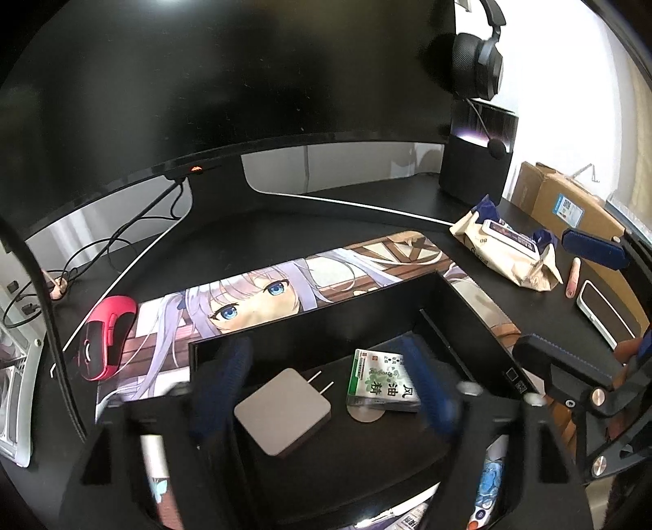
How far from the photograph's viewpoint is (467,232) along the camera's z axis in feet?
0.926

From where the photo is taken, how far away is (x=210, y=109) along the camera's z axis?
0.164m

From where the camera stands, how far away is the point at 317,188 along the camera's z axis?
0.458m

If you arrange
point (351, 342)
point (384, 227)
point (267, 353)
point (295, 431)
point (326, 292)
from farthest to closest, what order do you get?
point (384, 227) → point (326, 292) → point (351, 342) → point (267, 353) → point (295, 431)

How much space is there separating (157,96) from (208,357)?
210 millimetres

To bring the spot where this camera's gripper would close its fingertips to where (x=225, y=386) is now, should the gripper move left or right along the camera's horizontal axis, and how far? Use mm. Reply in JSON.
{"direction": "left", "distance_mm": 35}

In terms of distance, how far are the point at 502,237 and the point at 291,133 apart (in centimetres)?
28.2

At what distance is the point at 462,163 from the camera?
0.358 metres

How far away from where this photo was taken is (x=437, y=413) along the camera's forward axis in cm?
7.1

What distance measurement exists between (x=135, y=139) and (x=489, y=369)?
12.76 inches

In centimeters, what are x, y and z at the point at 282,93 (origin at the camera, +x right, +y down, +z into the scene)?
(-3.7, -15.7, 17.8)

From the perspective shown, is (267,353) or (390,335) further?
(390,335)

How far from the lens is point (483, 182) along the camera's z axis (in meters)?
0.353

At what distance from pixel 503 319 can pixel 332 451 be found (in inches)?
8.39

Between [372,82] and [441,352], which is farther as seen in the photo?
[372,82]

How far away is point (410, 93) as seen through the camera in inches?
8.47

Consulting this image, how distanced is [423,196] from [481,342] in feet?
1.169

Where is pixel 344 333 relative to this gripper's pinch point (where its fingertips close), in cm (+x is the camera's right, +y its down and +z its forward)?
(1.5, 0.9, 4.3)

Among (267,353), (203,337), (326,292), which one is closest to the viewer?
(267,353)

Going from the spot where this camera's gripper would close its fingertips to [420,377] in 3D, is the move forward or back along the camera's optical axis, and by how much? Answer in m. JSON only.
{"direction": "back", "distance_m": 0.041}

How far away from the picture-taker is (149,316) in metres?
0.231

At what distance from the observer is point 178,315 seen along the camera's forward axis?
0.765 feet

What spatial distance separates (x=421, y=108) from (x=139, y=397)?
0.422 m

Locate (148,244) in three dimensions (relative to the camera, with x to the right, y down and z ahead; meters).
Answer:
(-0.301, -0.045, 0.349)

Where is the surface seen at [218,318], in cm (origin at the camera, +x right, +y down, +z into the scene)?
(-10.6, 4.7, 23.2)

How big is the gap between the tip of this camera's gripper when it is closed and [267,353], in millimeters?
51

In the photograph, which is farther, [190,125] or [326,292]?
[326,292]
